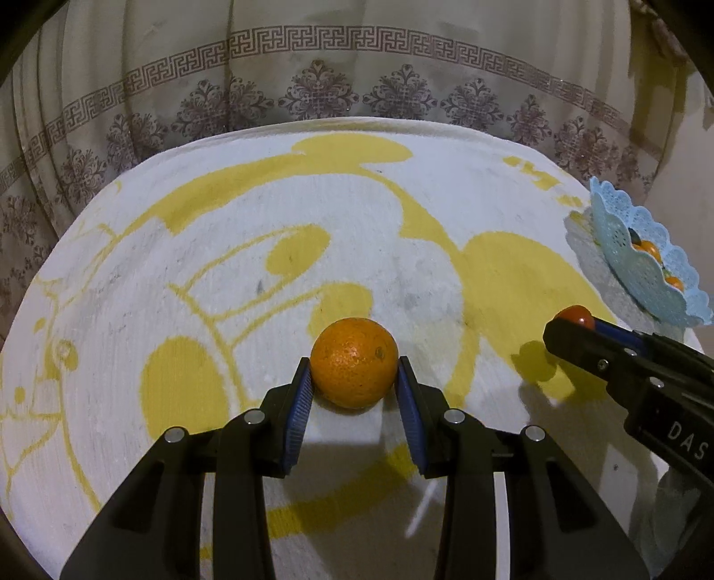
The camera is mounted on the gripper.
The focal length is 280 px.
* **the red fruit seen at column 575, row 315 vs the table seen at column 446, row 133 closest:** red fruit
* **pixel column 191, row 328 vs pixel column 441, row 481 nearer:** pixel column 441, row 481
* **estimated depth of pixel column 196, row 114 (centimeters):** 35
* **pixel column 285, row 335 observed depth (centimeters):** 15
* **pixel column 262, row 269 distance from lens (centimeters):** 18
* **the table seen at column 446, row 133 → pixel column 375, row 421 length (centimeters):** 42
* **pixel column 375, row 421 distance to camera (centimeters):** 12
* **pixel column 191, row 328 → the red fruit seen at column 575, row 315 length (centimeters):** 21
